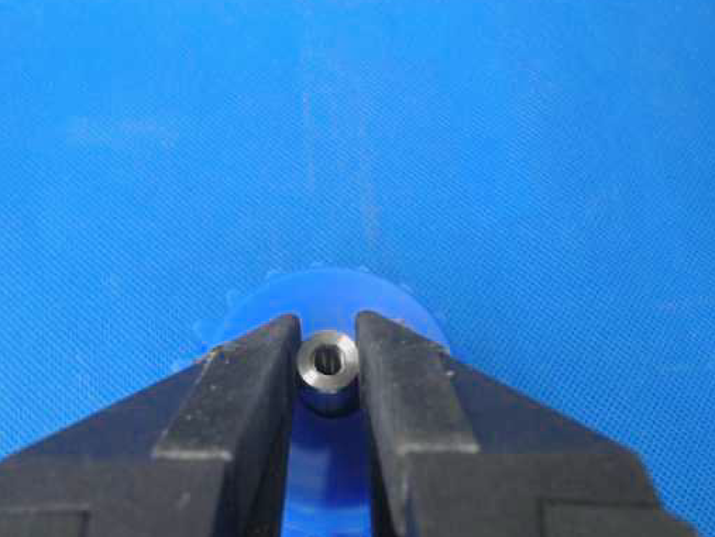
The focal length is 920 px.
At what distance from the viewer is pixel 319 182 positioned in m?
0.238

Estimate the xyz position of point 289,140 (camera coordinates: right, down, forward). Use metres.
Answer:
(-0.018, -0.034, 0.242)

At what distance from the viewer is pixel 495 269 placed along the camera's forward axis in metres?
0.233

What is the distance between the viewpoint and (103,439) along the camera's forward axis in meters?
0.091

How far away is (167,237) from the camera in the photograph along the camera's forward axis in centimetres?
22.8

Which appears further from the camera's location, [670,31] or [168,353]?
[670,31]

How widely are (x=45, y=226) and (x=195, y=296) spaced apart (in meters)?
0.042

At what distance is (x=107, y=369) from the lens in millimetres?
213

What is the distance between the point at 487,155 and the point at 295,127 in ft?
0.169

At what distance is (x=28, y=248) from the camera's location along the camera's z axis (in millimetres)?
223

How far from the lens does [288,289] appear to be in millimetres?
180

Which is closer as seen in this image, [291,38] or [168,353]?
[168,353]

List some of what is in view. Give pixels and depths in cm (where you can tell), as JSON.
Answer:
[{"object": "shaft", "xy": [327, 365]}, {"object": "small gear", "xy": [333, 306], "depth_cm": 18.0}]

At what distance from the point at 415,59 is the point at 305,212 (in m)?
0.057

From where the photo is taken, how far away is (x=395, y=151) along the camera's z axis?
24.4 centimetres

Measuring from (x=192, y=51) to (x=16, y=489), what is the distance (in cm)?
19.0

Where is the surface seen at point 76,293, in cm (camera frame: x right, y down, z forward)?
(-6.8, 0.6, 22.0)
